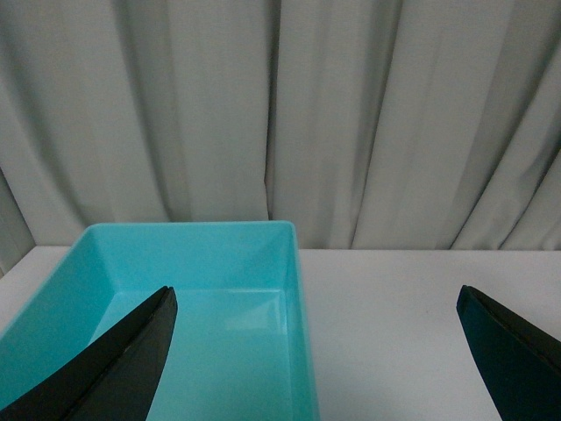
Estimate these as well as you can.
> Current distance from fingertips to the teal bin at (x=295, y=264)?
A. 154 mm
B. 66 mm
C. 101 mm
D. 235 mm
D. 235 mm
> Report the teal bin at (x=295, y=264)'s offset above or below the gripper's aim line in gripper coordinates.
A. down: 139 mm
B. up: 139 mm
A. down: 139 mm
